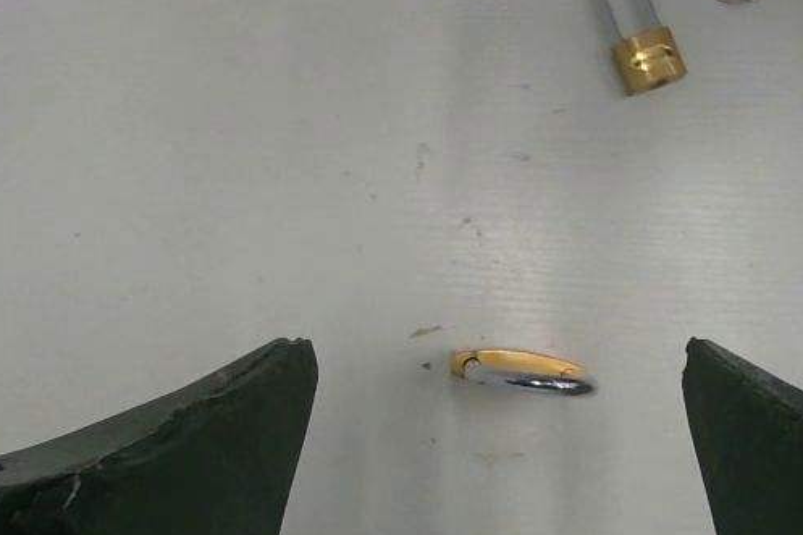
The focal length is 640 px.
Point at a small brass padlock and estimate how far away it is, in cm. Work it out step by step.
Pixel: (650, 63)
Opposite edges: (609, 29), (655, 10)
Span in the image = √((655 − 609)² + (29 − 10)²) = 50 px
Physical span ≈ 2.5 cm
Distance = focal length × physical span / span in the image = 640 × 2.5 / 50 = 32.0 cm
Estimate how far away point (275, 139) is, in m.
0.31
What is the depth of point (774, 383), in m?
0.11
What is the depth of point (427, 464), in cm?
30.0
